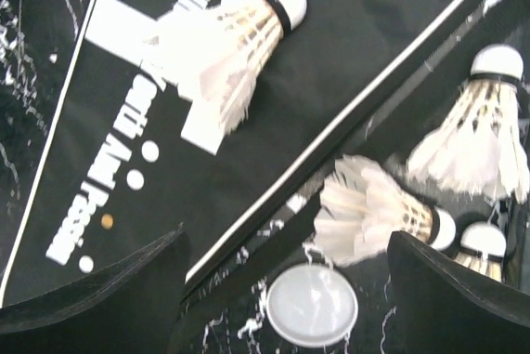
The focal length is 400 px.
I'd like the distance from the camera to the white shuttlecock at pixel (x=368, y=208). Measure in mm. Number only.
212
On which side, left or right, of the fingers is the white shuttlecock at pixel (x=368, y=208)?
right
